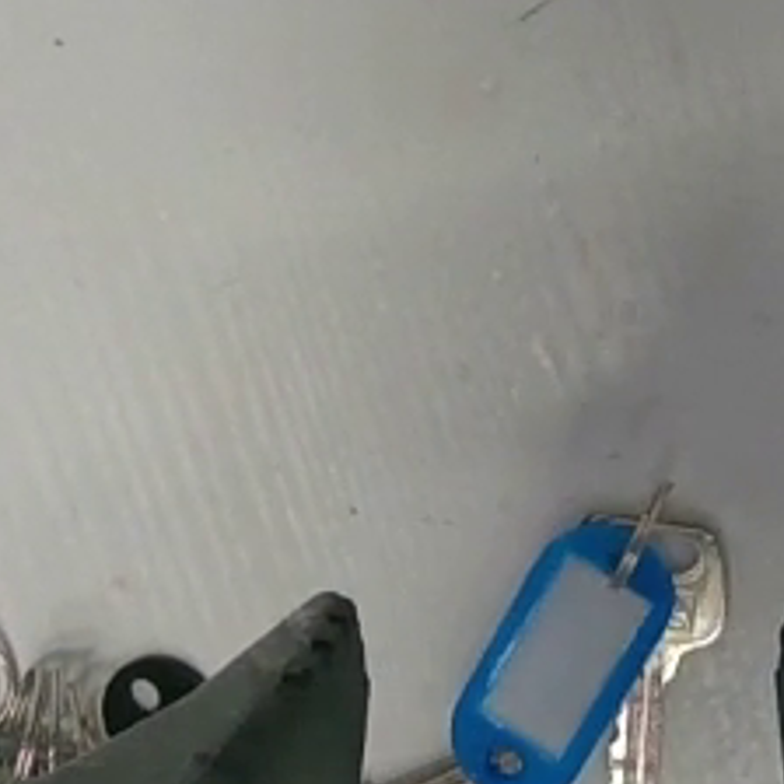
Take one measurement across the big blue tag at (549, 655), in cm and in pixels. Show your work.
True size: about 2.2 cm
Edges: (501, 627), (625, 699)
Size in pixels = sqrt((625 - 501)^2 + (699 - 627)^2) = 143 px
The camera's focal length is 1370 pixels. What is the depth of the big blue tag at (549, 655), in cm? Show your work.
Depth = focal length * true size / size in pixels = 1370 * 2.2 / 143 = 21.1 cm
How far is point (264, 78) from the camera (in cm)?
20.4
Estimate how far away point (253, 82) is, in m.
0.204
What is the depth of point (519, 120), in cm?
19.6
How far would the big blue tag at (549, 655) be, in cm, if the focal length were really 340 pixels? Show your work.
Depth = focal length * true size / size in pixels = 340 * 2.2 / 143 = 5.2 cm
